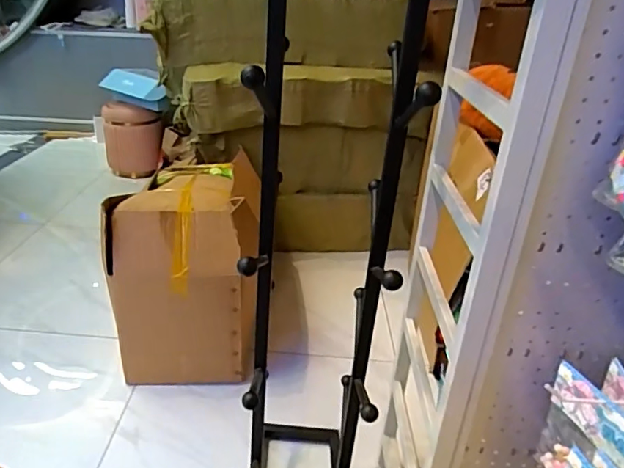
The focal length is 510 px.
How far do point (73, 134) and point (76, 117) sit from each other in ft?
0.36

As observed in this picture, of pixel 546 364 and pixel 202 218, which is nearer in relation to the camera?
pixel 546 364

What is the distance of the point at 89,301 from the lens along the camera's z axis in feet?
5.55

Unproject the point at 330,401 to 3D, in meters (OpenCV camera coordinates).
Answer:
(0.043, 0.439, 1.369)

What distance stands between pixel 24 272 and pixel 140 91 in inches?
35.81

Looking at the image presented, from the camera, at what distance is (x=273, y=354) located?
1.59 meters

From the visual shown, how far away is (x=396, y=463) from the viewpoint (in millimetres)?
1162

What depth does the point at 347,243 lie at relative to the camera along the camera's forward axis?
2.03 metres

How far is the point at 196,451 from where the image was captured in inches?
49.11

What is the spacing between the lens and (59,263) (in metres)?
1.78

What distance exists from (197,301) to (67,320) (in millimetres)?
578

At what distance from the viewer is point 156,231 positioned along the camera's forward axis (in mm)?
1234

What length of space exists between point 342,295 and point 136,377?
76.1cm

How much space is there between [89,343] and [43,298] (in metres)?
0.29

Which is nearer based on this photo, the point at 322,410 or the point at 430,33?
the point at 322,410

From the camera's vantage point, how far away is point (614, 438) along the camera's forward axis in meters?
0.57

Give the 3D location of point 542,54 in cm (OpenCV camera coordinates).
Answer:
(24.2, -19.1, 55.6)

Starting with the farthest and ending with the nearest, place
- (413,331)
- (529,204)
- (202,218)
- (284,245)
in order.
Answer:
1. (284,245)
2. (202,218)
3. (413,331)
4. (529,204)

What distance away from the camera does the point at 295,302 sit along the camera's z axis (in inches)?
73.30

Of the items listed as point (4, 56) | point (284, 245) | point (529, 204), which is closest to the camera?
point (529, 204)

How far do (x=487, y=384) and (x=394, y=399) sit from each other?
1.211ft

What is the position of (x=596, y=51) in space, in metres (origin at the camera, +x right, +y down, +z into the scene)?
(0.300, -0.195, 0.563)
